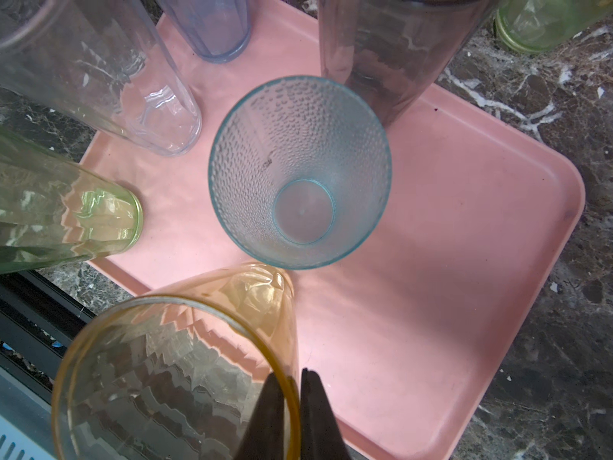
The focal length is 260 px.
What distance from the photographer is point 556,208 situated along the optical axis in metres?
0.23

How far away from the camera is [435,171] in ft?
0.75

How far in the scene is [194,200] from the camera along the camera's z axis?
22.8 cm

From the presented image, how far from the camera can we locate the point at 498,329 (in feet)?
0.71

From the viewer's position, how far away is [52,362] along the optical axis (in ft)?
0.72

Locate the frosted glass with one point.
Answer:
(299, 171)

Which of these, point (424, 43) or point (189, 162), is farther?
point (189, 162)

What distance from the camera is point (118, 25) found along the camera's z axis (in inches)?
4.74

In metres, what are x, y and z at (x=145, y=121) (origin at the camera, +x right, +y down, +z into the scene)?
(-0.108, -0.067, 0.168)

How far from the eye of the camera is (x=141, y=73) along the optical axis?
0.15 metres

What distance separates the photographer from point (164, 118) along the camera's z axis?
0.590ft

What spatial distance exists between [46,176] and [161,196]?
0.09 m

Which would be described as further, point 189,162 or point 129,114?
point 189,162

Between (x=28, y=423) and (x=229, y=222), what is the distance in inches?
11.57

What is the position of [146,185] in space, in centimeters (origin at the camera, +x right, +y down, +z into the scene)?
(-14.7, -3.8, 22.9)

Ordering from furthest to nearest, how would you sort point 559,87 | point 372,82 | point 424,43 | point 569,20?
point 559,87 → point 569,20 → point 372,82 → point 424,43

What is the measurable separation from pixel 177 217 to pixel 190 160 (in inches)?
1.96

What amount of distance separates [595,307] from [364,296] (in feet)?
0.61
